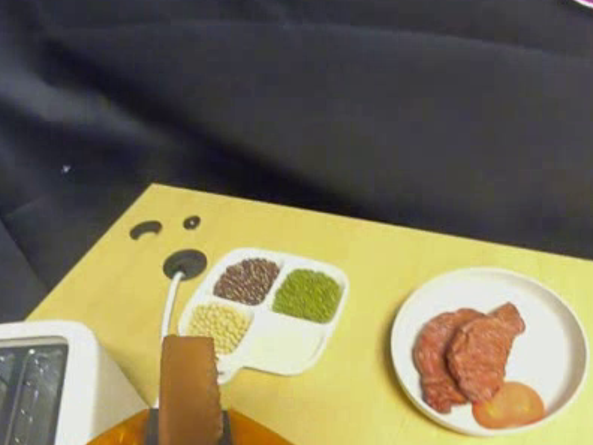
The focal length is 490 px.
Prompt: Where in the image do you see a white plate, and how far from the camera (in centimeters)? (Use "NOT_FOUND" if it's out of view.)
Response: (491, 352), 42.9 centimeters

Prompt: What's the range from the camera to the white toaster? (Use "NOT_FOUND" if it's out of view.)
Response: The camera sees the white toaster at a depth of 25.5 centimeters.

